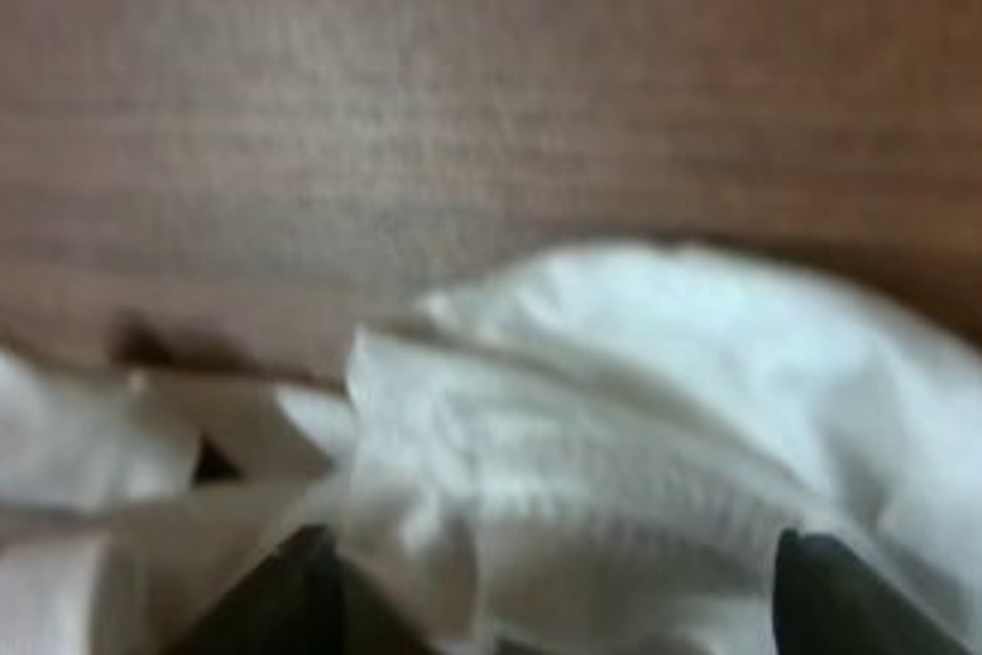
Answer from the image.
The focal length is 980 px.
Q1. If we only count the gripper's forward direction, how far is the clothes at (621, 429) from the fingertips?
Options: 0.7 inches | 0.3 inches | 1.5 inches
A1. 0.7 inches

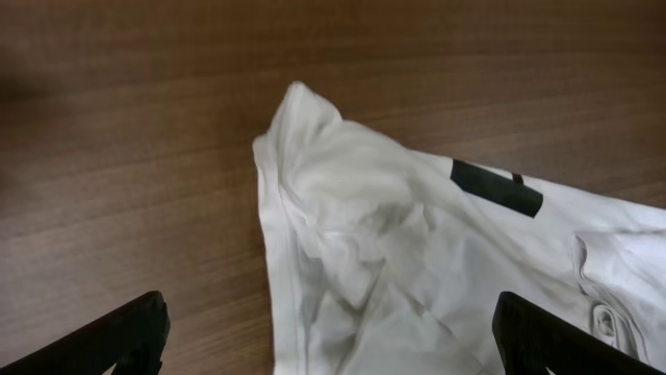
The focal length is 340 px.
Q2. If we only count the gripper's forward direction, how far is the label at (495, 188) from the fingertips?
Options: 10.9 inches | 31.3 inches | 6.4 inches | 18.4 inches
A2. 6.4 inches

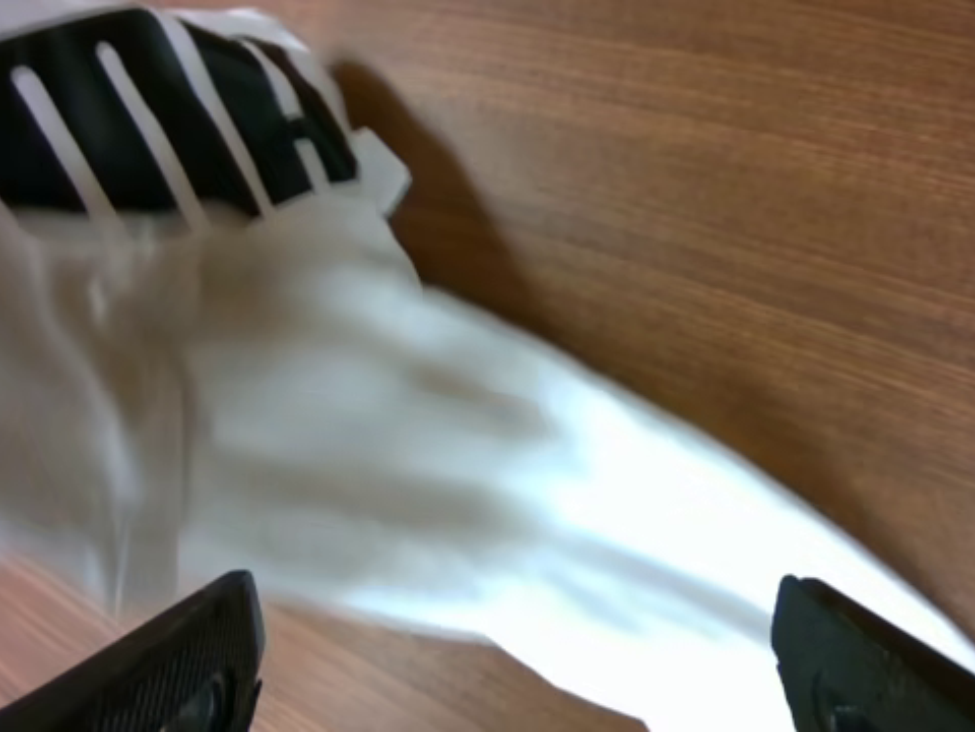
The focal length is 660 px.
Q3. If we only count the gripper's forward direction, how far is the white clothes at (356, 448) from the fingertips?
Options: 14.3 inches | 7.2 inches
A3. 7.2 inches

